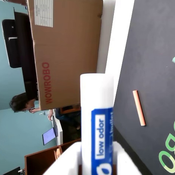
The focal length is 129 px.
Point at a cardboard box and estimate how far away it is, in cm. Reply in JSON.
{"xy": [66, 45], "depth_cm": 44.1}
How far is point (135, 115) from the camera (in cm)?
32.3
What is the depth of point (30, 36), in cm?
45.1
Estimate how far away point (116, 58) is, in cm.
36.4
